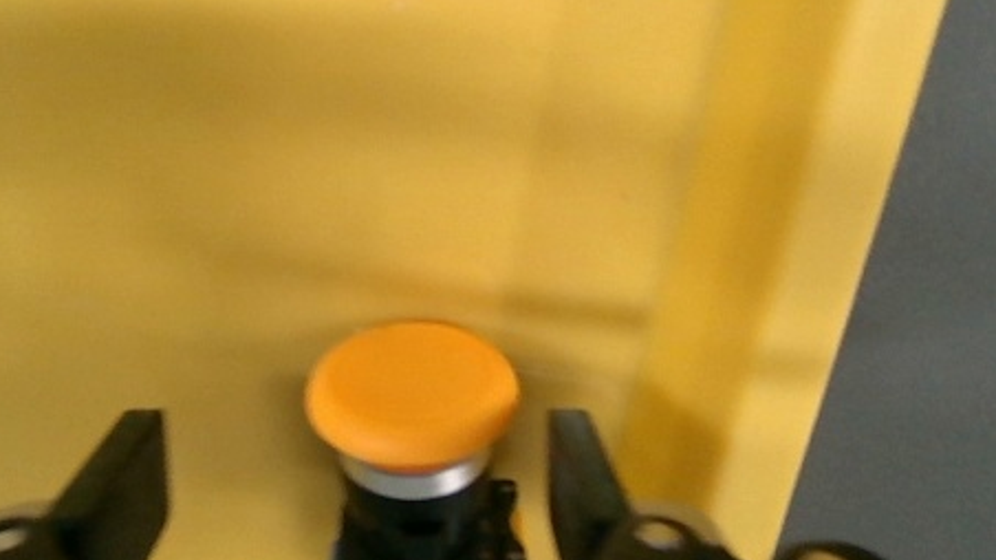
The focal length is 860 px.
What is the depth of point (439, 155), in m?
0.168
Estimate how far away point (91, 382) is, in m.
0.184
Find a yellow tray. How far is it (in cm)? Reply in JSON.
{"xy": [183, 7], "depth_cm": 16.1}
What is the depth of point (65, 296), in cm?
17.8
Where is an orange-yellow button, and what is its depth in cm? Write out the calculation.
Position in the image: (410, 395)
Opposite edges: (307, 396), (518, 396)
Size in pixels = 518 - 307 = 211 px
Real size ~ 3.9 cm
Distance from the camera = focal length * real size / size in pixels = 860 * 3.9 / 211 = 15.9 cm
